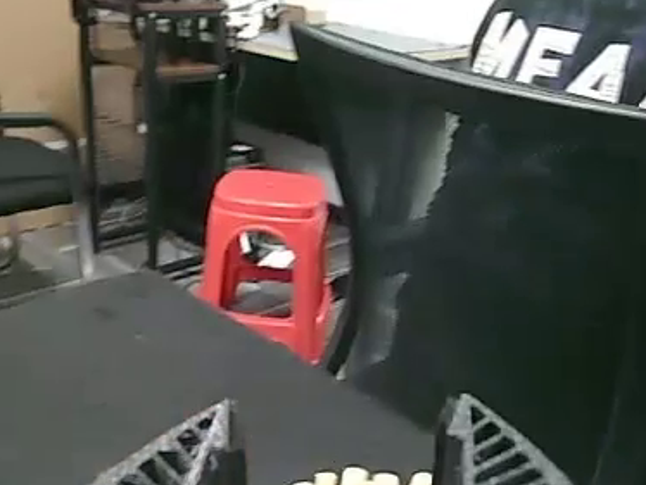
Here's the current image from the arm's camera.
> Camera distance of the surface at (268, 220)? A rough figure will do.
~60 inches.
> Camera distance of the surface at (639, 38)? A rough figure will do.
~24 inches.
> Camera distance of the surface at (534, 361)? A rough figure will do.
~27 inches.
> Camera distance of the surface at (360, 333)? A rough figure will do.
~34 inches.
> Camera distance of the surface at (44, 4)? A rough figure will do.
~82 inches.
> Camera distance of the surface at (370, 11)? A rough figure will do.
~90 inches.
